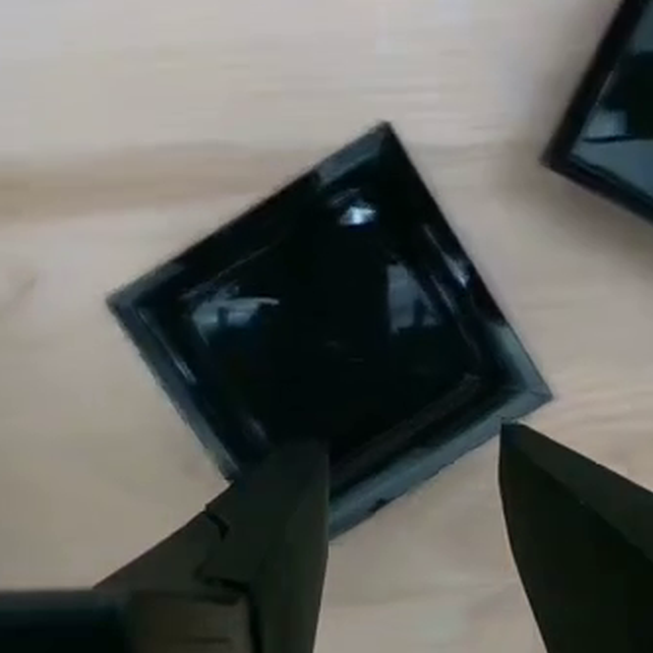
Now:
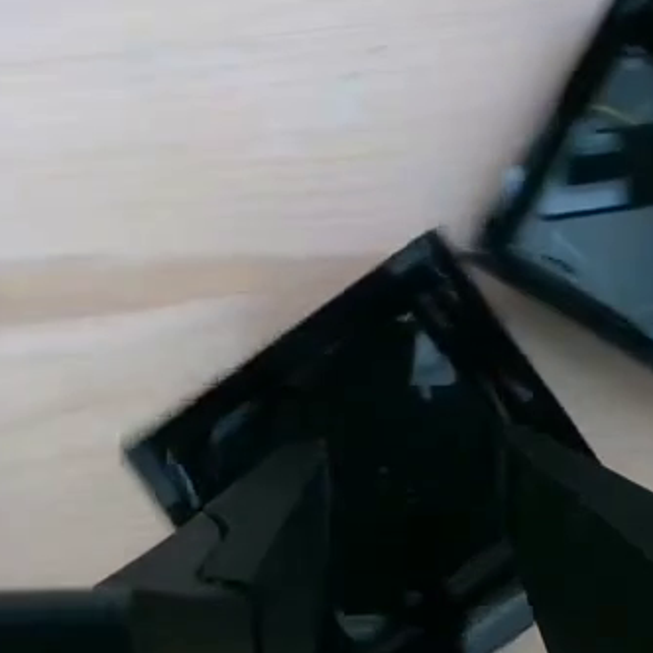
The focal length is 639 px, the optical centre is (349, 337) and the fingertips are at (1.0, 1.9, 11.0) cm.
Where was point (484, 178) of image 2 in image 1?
[545, 80]
